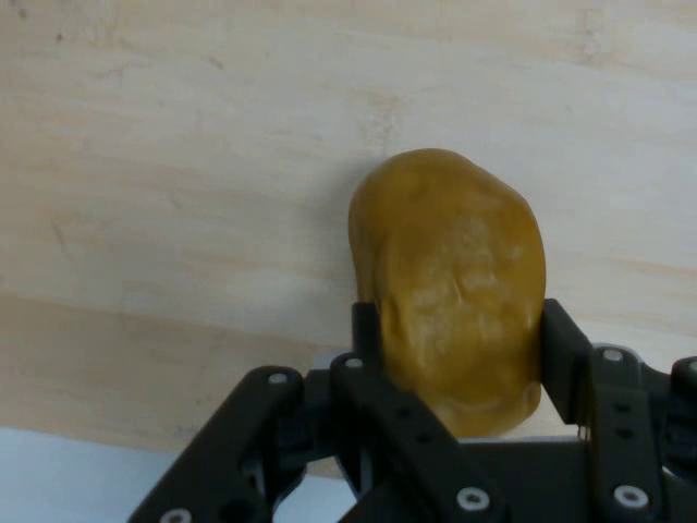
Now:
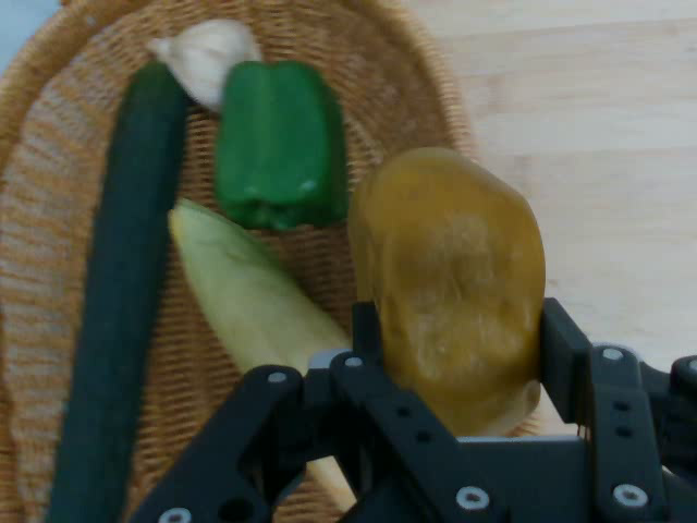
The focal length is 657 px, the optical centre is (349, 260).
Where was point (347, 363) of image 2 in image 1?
on the gripper
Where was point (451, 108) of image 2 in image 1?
out of view
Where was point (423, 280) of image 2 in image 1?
moved
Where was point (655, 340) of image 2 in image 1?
[153, 29]
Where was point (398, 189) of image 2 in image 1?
moved
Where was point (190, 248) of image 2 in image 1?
out of view
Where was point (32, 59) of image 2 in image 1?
out of view
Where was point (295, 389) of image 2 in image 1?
on the gripper
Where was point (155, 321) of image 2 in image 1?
out of view
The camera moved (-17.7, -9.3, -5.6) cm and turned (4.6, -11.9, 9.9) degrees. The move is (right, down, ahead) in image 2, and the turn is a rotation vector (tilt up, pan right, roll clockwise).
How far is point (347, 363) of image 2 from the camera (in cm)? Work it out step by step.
Match in image 1: it moves with the camera, so can't triangulate
Depth by eye: about 14.8 cm
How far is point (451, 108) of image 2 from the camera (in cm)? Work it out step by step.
Match in image 1: out of view, so can't triangulate
Depth by eye: about 28.7 cm
